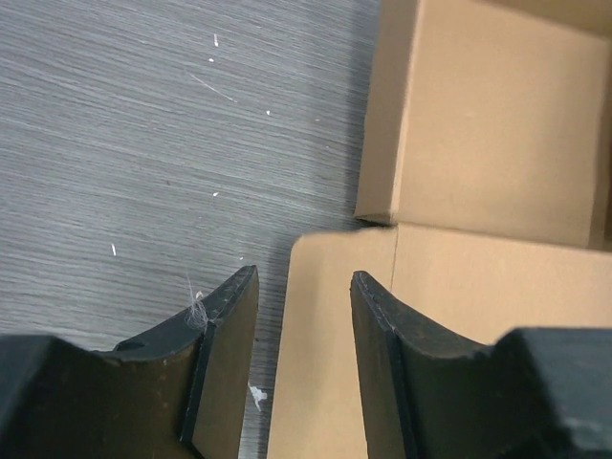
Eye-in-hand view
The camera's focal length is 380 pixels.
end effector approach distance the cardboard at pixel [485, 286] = 3.0 centimetres
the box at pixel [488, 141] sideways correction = 14.7 centimetres to the right
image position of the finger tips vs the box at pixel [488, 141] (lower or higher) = Lower
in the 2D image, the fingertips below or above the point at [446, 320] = Above
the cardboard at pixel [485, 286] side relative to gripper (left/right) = Right
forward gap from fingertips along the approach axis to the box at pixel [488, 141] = 16.3 centimetres
